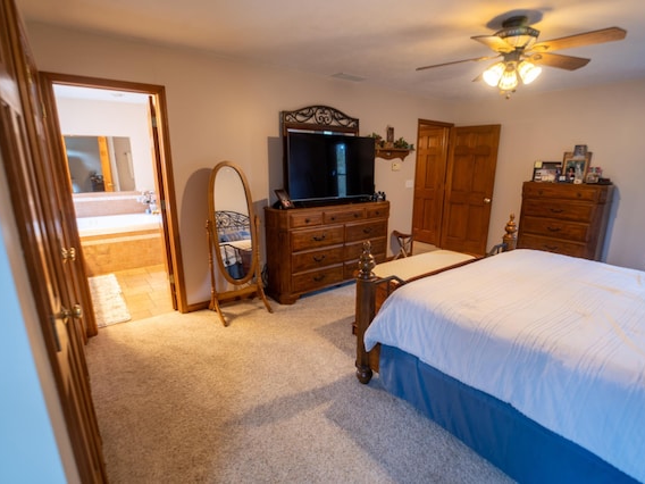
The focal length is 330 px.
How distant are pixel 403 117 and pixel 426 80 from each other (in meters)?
0.78

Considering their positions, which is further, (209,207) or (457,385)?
(209,207)

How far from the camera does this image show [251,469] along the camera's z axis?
1656 millimetres

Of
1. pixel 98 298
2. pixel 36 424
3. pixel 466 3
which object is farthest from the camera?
pixel 98 298

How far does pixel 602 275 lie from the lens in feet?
7.07

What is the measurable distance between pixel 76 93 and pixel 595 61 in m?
6.36

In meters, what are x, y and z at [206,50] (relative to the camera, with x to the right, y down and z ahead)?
(-1.04, -1.72, 2.99)

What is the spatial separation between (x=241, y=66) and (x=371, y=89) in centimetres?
171

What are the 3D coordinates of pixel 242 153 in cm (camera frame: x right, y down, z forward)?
(-82, -91, 342)

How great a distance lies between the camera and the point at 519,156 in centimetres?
466

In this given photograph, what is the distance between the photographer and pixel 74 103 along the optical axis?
519 centimetres

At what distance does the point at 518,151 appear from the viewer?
467cm

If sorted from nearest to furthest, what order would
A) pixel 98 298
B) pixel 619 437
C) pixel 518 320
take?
pixel 619 437 → pixel 518 320 → pixel 98 298

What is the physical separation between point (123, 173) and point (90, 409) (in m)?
5.27

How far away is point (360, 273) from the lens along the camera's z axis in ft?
6.88

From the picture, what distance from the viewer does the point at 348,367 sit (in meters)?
2.47

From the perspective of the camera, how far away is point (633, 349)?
1291 millimetres

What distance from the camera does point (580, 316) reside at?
1.59 m

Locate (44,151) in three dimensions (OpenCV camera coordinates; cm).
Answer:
(-151, -49, 184)

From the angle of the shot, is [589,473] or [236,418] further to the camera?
[236,418]

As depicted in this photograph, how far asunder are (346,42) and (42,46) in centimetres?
223

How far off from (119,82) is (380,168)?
305 centimetres

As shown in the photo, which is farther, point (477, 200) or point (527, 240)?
point (477, 200)
